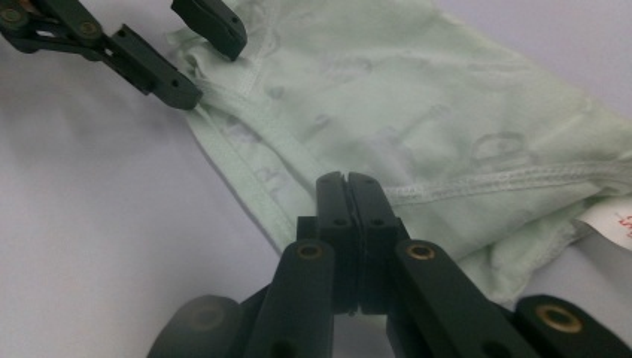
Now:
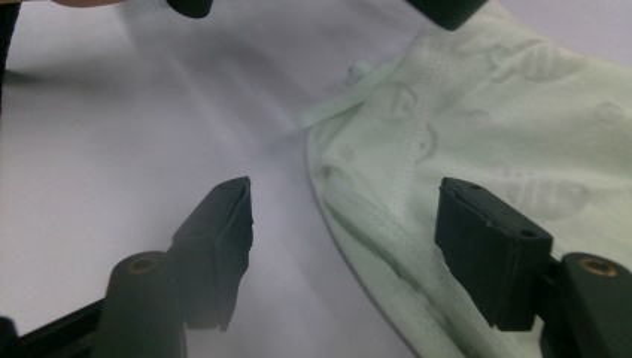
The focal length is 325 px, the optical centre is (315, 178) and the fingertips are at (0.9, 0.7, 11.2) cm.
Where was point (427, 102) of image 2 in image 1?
[272, 13]
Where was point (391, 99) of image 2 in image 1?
[248, 15]
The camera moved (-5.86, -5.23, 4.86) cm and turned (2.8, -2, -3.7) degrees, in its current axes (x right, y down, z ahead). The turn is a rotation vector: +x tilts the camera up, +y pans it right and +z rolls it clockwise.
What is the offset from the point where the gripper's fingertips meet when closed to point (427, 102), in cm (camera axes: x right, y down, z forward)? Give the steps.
In image 1: (272, 13)
Lens distortion: small
With the camera's turn undone = (272, 13) rotated by (-2.8, 2, 3.7) degrees = (294, 31)
Parallax in x = 294 - 427 = -133 px
Pixels from centre = 294 - 315 = -21 px
Depth = (focal length * move right - pixels from centre * move ahead) / parallax = (325 * (-5.86) - (-21) * 4.86) / (-133) = (-1904.5 - (-102.06)) / (-133) = -1802.44 / (-133) = 13.6 cm
Right of the camera = (x - centre x) * depth / focal length = (427 - 315) * 13.6 / 325 = 4.7 cm
Down from the camera = (y - centre y) * depth / focal length = (102 - 178) * 13.6 / 325 = -3.2 cm
From the fingertips = (right, down, depth) - fingertips = (4.7, -3.2, 13.6) - (0.9, 0.7, 11.2) = (3.8, -3.9, 2.4) cm
Between the fingers? no
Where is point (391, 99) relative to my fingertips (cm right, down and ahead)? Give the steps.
In image 1: (248, 15)
Lens distortion: small
With the camera's turn undone = (248, 15) rotated by (-2.8, 2, 3.7) degrees = (271, 32)
Parallax in x = 271 - 391 = -120 px
Pixels from centre = 271 - 315 = -44 px
Depth = (focal length * move right - pixels from centre * move ahead) / parallax = (325 * (-5.86) - (-44) * 4.86) / (-120) = (-1904.5 - (-213.84)) / (-120) = -1690.66 / (-120) = 14.1 cm
Right of the camera = (x - centre x) * depth / focal length = (391 - 315) * 14.1 / 325 = 3.3 cm
Down from the camera = (y - centre y) * depth / focal length = (99 - 178) * 14.1 / 325 = -3.4 cm
From the fingertips = (right, down, depth) - fingertips = (3.3, -3.4, 14.1) - (0.9, 0.7, 11.2) = (2.4, -4.1, 2.9) cm
Between the fingers? no
